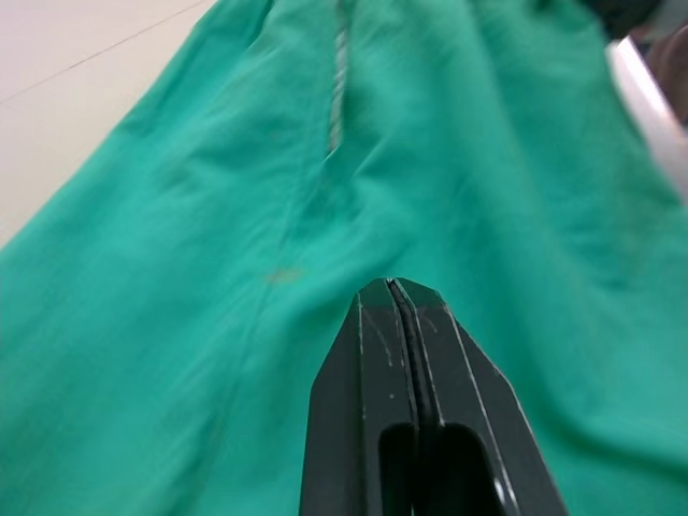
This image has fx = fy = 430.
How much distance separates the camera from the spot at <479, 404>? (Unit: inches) 2.4 in
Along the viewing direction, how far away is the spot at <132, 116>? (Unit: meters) 0.181 m
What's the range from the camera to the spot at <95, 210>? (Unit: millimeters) 150 mm
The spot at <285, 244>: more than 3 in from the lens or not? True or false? true
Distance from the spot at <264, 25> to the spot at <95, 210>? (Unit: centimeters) 12.1 cm
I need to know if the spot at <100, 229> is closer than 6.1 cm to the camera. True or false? false
